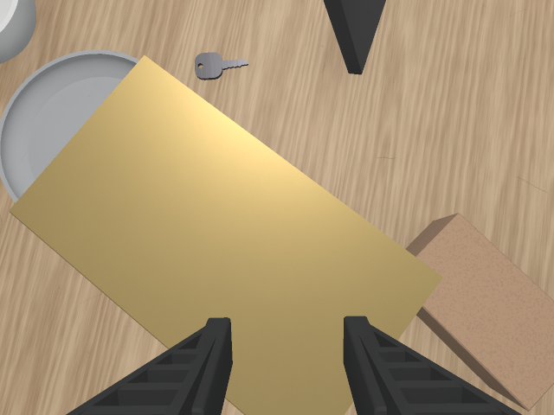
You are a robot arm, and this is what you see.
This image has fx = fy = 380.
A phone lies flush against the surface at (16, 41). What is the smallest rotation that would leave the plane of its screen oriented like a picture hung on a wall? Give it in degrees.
13 degrees
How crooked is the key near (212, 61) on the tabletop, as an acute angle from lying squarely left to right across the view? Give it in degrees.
3 degrees
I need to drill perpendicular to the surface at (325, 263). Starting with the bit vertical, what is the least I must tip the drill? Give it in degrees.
0 degrees
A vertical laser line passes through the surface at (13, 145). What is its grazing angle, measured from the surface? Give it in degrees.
53 degrees
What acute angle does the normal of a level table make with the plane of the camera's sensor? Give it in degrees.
81 degrees
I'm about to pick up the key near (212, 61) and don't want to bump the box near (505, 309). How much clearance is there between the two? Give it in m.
0.174 metres
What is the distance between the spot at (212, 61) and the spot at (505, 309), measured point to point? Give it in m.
0.252 metres
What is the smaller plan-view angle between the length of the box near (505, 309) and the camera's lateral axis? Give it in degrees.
46 degrees
